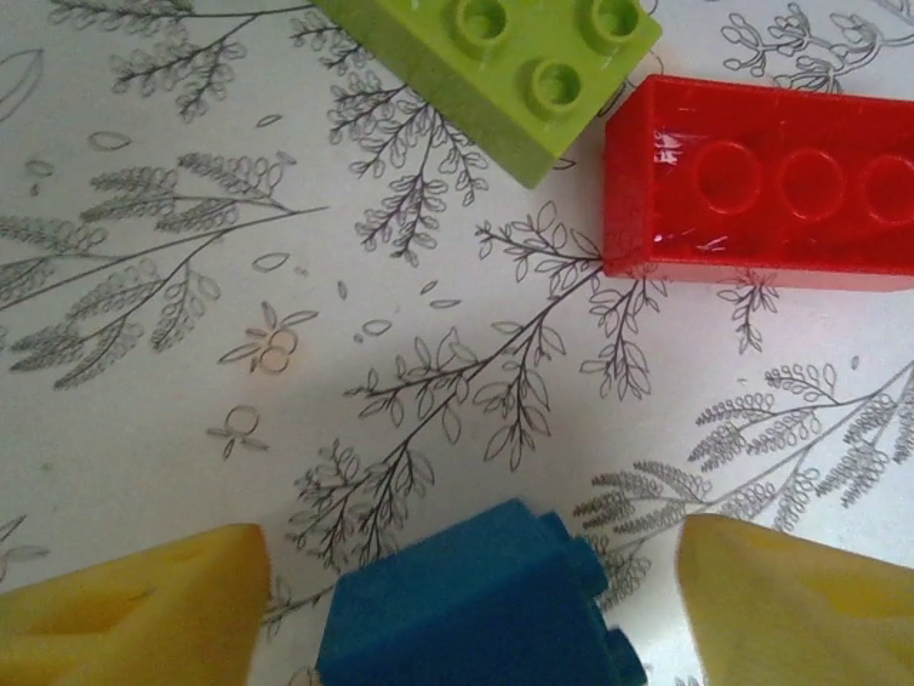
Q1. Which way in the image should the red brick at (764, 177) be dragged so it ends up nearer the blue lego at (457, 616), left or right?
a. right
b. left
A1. b.

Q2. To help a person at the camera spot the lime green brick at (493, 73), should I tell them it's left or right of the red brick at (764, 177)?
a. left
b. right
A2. a.

